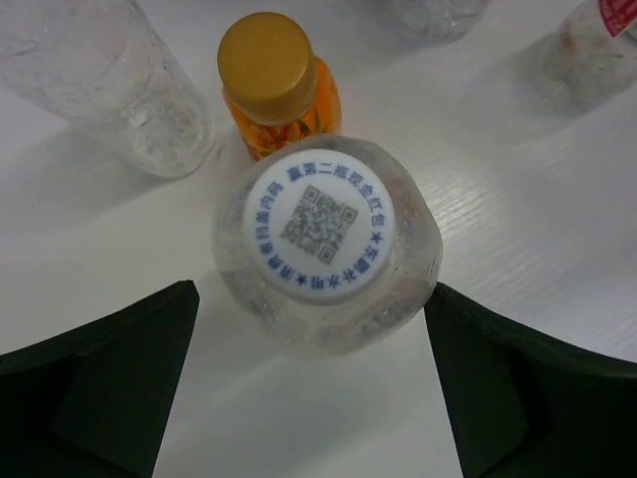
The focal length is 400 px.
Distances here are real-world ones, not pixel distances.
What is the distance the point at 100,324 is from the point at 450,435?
0.228 meters

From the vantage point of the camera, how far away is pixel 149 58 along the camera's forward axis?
180 millimetres

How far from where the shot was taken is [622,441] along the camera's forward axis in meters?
0.054

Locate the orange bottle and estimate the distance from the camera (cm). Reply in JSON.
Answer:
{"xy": [275, 89], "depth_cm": 15.9}

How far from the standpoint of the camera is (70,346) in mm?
87

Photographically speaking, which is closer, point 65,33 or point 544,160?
point 65,33

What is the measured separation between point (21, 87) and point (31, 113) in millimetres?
163

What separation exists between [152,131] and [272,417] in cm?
18.7

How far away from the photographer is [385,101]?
0.274 metres

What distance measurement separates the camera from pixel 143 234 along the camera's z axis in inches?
10.78

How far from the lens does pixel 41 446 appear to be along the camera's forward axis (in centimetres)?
7.1

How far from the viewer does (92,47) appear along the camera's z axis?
0.150 metres

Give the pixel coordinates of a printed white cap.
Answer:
(323, 223)

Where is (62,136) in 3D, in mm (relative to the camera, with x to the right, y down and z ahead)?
(-182, -73, 285)

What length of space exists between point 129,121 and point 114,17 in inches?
2.08

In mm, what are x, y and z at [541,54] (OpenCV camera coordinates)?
(154, -128, 272)

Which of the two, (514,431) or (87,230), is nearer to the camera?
(514,431)

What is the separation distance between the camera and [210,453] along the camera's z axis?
0.842 feet

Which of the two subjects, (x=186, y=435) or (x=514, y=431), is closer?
(x=514, y=431)
